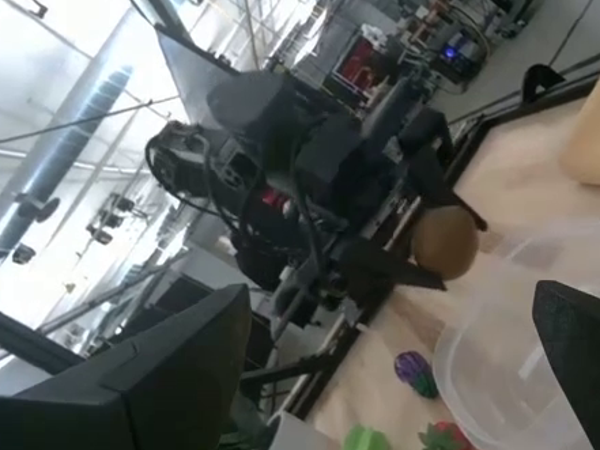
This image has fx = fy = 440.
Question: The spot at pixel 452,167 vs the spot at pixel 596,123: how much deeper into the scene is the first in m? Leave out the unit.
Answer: 0.396

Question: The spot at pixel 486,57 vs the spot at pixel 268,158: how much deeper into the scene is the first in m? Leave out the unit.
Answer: 4.233

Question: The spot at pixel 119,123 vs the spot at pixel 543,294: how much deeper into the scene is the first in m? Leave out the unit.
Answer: 4.234

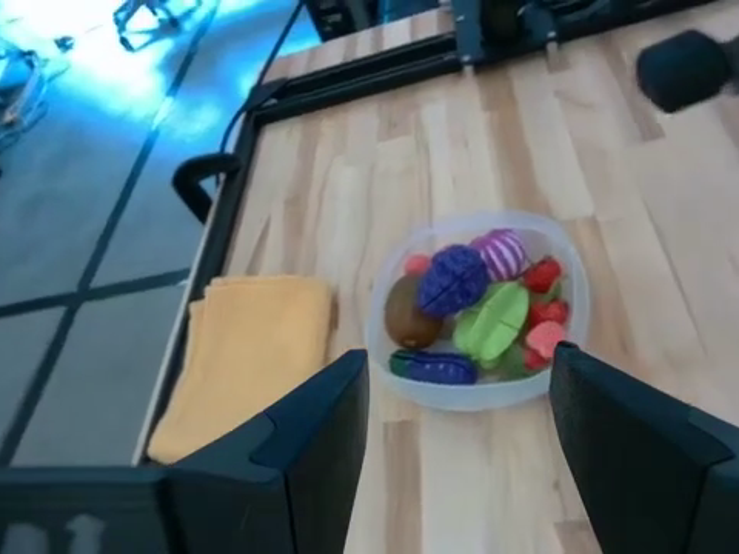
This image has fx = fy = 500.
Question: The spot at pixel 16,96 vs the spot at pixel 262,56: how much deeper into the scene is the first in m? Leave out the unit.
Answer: 0.827

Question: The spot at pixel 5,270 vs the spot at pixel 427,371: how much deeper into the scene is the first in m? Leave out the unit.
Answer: 2.068

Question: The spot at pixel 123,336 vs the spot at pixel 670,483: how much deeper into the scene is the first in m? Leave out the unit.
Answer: 1.801

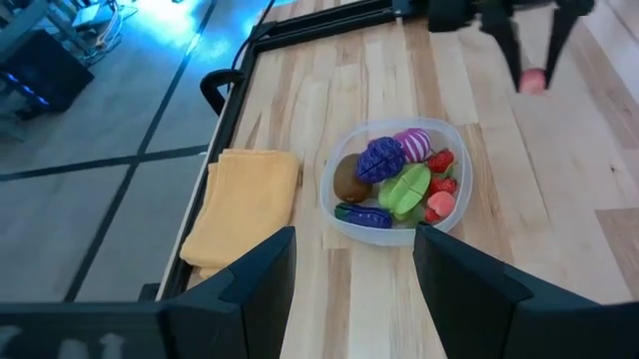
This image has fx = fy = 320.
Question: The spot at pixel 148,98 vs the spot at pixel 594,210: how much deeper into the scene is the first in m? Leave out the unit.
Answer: 2.175

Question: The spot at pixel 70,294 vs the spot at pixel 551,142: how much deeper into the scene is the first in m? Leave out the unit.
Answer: 1.187

